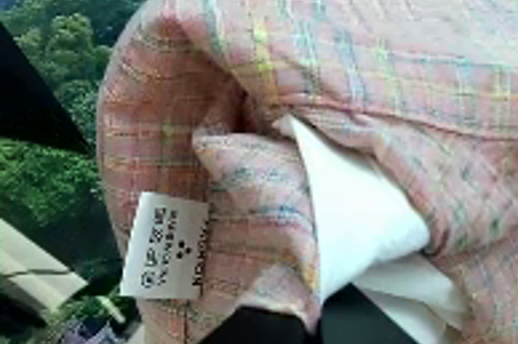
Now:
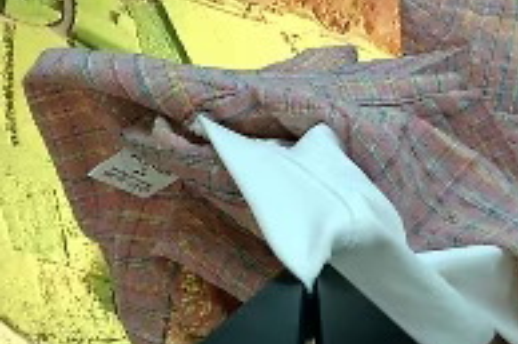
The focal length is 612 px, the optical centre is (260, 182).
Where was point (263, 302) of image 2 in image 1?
on the gripper
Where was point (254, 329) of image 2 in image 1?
on the gripper
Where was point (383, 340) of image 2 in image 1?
on the gripper
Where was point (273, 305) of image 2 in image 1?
on the gripper
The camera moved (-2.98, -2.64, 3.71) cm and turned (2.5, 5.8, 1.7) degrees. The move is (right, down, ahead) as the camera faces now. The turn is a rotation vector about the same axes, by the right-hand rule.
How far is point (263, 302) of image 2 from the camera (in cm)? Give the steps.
In image 1: it moves with the camera, so can't triangulate
Estimated depth ≈ 13.2 cm
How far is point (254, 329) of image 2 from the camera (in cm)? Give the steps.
In image 1: it moves with the camera, so can't triangulate
Estimated depth ≈ 11.9 cm
